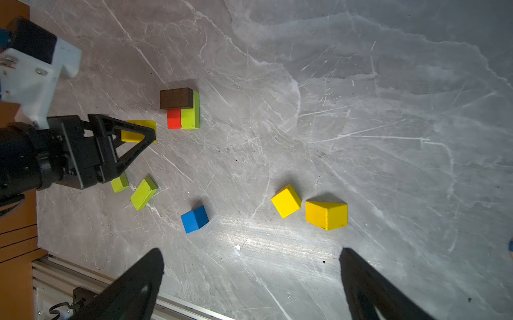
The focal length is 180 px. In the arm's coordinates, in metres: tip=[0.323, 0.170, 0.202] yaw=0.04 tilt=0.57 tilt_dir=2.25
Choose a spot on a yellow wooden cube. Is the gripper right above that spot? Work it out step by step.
Yellow wooden cube: at (286, 200)
Where the gripper would land: (291, 192)
Offset right in the image ≈ -0.006 m
Offset up in the image ≈ -0.011 m
Image right, in the arm's axes = (cos(yaw), sin(yaw)) = (cos(0.04), sin(0.04)) = (0.999, 0.040)
Image up, in the arm's axes = (-sin(yaw), cos(yaw)) = (-0.040, 0.999)
Move = offset right × image right + offset up × image up = -0.006 × (0.999, 0.040) + (-0.011) × (-0.040, 0.999) = (-0.006, -0.011) m
Target = tip + move = (0.323, 0.170) + (-0.006, -0.011) = (0.317, 0.159) m
Distance to move = √((-0.006)² + (-0.011)²) = 0.013 m
Lined up (within 0.02 m)? 0.013 < 0.02, so yes
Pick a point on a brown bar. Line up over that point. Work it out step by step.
Brown bar: at (177, 99)
Where the gripper would land: (291, 192)
Offset right in the image ≈ -0.186 m
Offset up in the image ≈ 0.135 m
Image right, in the arm's axes = (cos(yaw), sin(yaw)) = (cos(0.04), sin(0.04)) = (0.999, 0.040)
Image up, in the arm's axes = (-sin(yaw), cos(yaw)) = (-0.040, 0.999)
Move = offset right × image right + offset up × image up = -0.186 × (0.999, 0.040) + 0.135 × (-0.040, 0.999) = (-0.191, 0.127) m
Target = tip + move = (0.323, 0.170) + (-0.191, 0.127) = (0.132, 0.297) m
Distance to move = √((-0.191)² + 0.127²) = 0.229 m
Already lined up (within 0.02 m)? 0.229 ≥ 0.02, so no
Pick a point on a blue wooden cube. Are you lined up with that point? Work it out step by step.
Blue wooden cube: at (195, 219)
Where the gripper would land: (291, 192)
Offset right in the image ≈ -0.156 m
Offset up in the image ≈ -0.053 m
Image right, in the arm's axes = (cos(yaw), sin(yaw)) = (cos(0.04), sin(0.04)) = (0.999, 0.040)
Image up, in the arm's axes = (-sin(yaw), cos(yaw)) = (-0.040, 0.999)
Move = offset right × image right + offset up × image up = -0.156 × (0.999, 0.040) + (-0.053) × (-0.040, 0.999) = (-0.154, -0.059) m
Target = tip + move = (0.323, 0.170) + (-0.154, -0.059) = (0.169, 0.111) m
Distance to move = √((-0.154)² + (-0.059)²) = 0.165 m
Lined up (within 0.02 m)? 0.165 ≥ 0.02, so no
